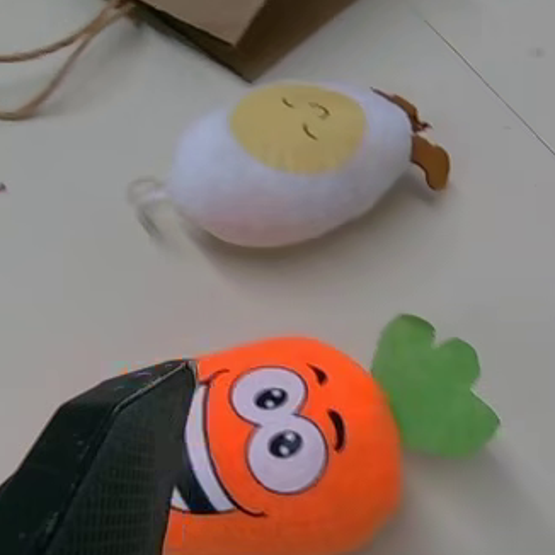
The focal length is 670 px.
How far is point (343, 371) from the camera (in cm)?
19.1
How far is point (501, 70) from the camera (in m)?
0.352
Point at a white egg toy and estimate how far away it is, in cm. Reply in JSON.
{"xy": [276, 169], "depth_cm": 23.0}
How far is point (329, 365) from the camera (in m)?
0.192
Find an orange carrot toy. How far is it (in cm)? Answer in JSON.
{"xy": [295, 438], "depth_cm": 17.4}
